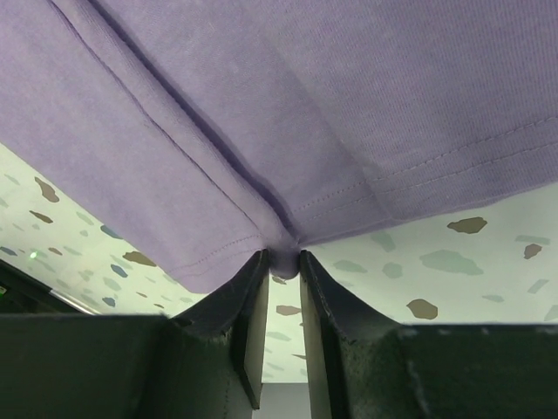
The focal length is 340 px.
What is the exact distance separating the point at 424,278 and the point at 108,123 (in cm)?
14.7

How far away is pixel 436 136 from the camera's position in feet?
0.317

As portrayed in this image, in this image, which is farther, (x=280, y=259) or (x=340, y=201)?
(x=280, y=259)

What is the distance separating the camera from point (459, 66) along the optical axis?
8.6 cm

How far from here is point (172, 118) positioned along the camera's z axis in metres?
0.119

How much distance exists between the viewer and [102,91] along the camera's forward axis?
121 millimetres

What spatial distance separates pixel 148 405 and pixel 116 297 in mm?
294

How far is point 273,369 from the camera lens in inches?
12.17

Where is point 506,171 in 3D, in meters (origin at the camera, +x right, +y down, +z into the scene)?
(0.063, -0.012, 0.097)

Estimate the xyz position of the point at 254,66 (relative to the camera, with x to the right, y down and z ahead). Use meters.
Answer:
(-0.010, -0.044, 0.102)

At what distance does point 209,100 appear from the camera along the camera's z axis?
0.379 feet

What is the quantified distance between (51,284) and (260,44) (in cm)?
31.7

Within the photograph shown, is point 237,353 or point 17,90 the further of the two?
point 17,90

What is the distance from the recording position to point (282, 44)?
8.9cm

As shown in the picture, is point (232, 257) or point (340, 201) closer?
point (340, 201)

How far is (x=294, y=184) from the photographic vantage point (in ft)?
0.433

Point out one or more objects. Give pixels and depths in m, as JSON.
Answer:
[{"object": "hem", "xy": [280, 244], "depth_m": 0.149}, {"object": "cloth", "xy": [288, 131], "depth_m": 0.116}]

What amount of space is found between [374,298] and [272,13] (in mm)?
141
